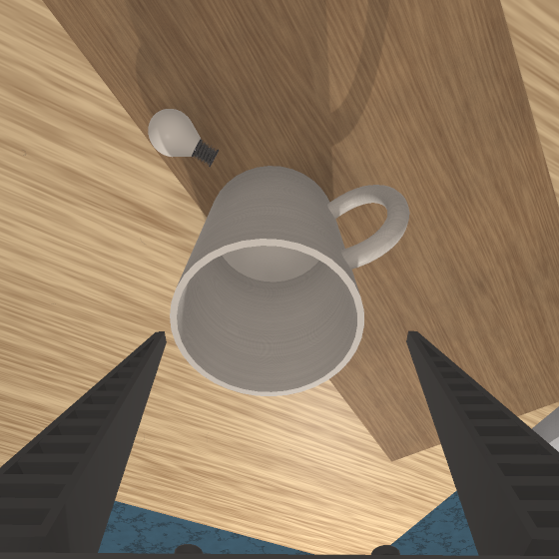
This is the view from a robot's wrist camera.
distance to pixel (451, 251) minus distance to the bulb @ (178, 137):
0.061 meters
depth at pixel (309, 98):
0.230 meters
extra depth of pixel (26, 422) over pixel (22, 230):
0.097 meters
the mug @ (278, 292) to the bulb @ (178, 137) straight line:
0.117 meters
